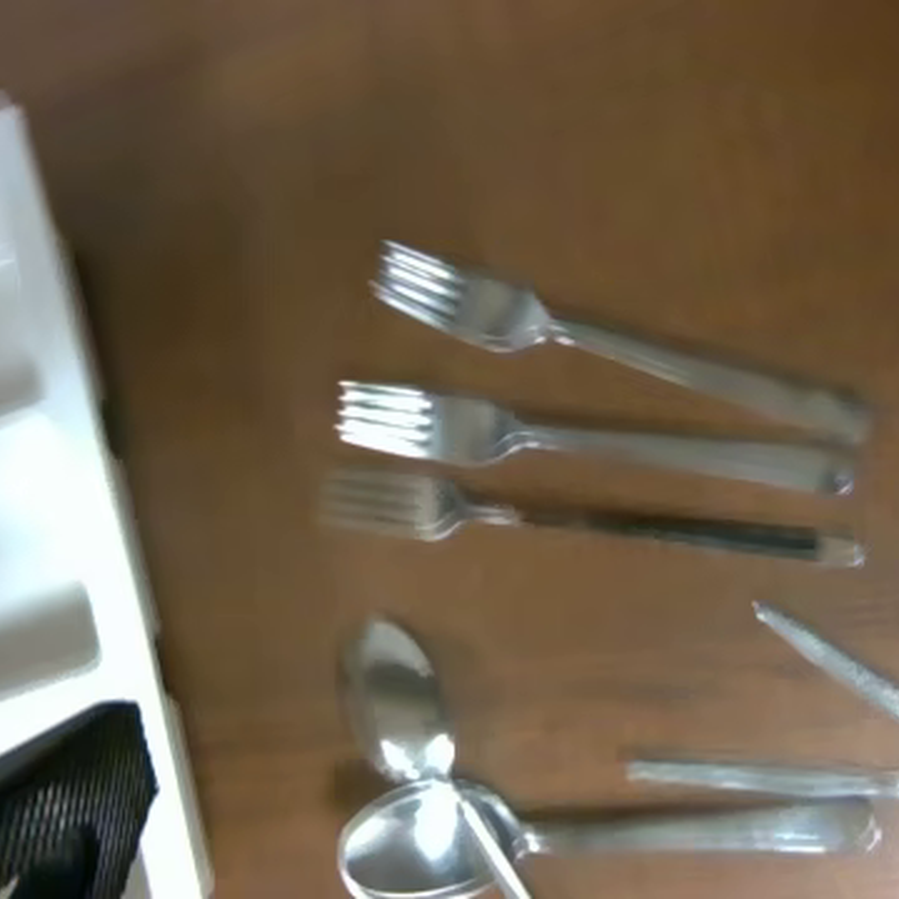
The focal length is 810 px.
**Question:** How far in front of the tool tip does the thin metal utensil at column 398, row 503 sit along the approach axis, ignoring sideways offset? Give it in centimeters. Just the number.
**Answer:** 21.3

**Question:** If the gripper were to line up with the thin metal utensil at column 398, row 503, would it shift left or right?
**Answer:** left

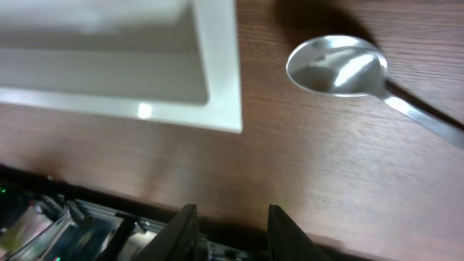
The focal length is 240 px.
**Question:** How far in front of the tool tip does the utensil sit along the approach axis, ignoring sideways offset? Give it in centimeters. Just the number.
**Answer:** 7.3

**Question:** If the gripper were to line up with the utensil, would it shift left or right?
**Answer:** right

